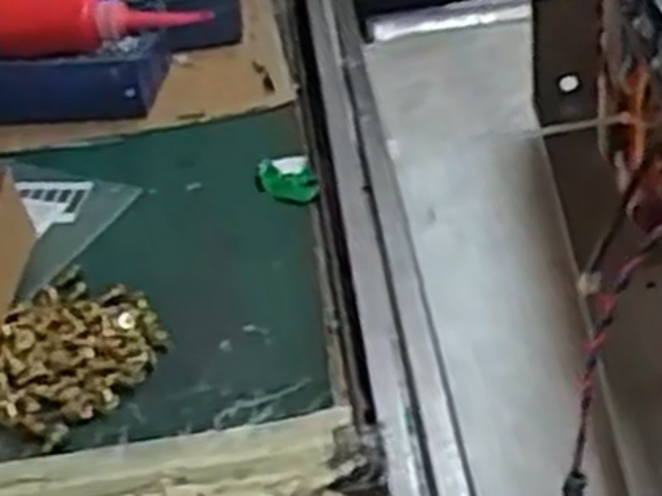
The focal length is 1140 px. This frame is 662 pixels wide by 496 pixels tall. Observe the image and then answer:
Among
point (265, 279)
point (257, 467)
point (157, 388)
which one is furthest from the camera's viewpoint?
point (265, 279)

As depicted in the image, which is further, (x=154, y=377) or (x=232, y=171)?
(x=232, y=171)

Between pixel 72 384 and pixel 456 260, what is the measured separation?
0.255m

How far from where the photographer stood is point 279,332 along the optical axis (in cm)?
65.6

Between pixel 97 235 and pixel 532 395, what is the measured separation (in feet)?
1.055

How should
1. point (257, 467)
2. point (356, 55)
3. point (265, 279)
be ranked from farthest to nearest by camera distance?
point (356, 55)
point (265, 279)
point (257, 467)

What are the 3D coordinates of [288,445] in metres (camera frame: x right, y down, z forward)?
(-0.021, 0.100, 0.579)

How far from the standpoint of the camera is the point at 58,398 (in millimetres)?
624

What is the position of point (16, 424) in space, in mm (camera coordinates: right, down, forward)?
(-169, 95, 614)

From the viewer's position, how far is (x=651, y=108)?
66.2cm

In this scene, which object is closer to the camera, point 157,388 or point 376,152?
point 157,388

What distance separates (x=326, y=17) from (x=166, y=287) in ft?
1.497

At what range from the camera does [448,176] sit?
2.647ft

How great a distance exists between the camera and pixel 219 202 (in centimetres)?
78.4

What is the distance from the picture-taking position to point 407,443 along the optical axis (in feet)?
1.965

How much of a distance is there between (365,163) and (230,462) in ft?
1.072

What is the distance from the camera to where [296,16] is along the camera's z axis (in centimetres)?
105.0

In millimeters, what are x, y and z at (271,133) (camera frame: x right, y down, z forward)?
(-44, -84, 845)

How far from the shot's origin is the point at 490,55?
0.942 meters

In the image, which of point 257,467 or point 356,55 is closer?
point 257,467

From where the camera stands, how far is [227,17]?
0.958 meters

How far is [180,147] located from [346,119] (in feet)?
0.437

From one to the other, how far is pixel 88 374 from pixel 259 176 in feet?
0.712
